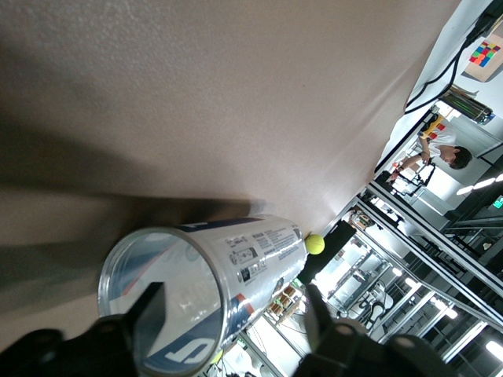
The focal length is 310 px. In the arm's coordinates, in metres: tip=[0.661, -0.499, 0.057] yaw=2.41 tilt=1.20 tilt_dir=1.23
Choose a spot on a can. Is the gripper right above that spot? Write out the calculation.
Can: pixel (222, 270)
Going straight down, the gripper lands at: (234, 306)
Gap right in the picture ~ 0.007 m, ignoring height (the point only appears left of the landing spot because of the viewpoint)
Gap up in the picture ~ 0.024 m
Picture right, in the arm's axes = (cos(yaw), sin(yaw)) = (cos(2.41), sin(2.41)) = (-0.744, 0.668)
Picture up, in the arm's axes = (-sin(yaw), cos(yaw)) = (-0.668, -0.744)
Move = gap right * picture right + gap up * picture up = 0.007 * (-0.744, 0.668) + 0.024 * (-0.668, -0.744) = (-0.021, -0.013) m
New position = tip + move = (0.661, -0.499) + (-0.021, -0.013) = (0.640, -0.512) m
Distance to move = sqrt((-0.021)**2 + (-0.013)**2) = 0.025 m
Lined up (within 0.02 m)? 0.025 >= 0.02, so no
